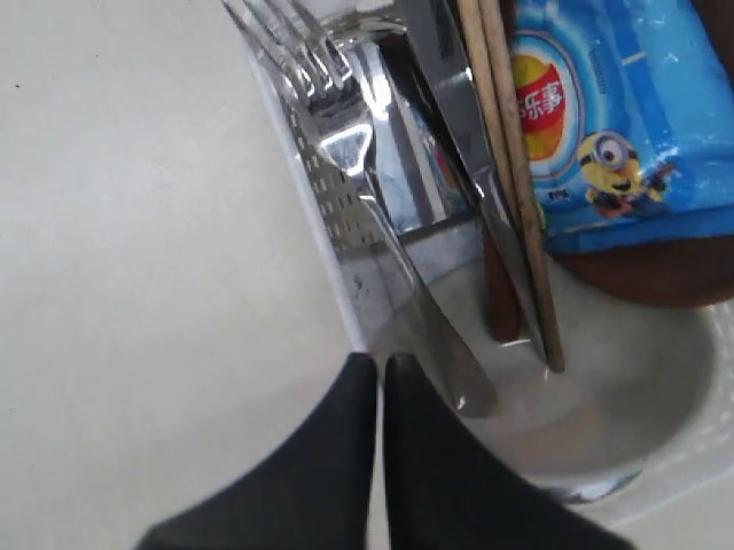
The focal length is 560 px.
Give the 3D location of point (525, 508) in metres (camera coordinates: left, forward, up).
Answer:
(-0.018, 0.064, -0.029)

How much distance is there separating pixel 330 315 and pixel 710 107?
0.582 feet

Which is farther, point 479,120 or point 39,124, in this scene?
point 39,124

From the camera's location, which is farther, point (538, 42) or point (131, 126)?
point (131, 126)

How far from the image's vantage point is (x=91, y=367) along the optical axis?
0.264 metres

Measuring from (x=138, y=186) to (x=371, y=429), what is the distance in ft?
0.691

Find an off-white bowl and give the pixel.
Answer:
(621,423)

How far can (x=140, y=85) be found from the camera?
0.850 feet

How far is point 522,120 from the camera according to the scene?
0.215 m

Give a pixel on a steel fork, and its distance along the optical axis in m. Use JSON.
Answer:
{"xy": [345, 148], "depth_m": 0.206}

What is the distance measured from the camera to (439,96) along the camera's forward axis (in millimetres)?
207

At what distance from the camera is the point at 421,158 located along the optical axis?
0.217 metres

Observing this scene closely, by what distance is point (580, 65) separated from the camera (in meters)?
0.184

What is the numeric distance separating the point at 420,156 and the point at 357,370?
5.02 inches

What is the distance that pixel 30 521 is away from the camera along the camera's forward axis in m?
0.264

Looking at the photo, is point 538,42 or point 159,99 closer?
point 538,42

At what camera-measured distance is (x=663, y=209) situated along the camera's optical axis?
0.186 m

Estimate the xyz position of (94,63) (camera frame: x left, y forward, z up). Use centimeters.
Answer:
(12.2, 25.6, 8.5)

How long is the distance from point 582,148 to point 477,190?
0.139 ft
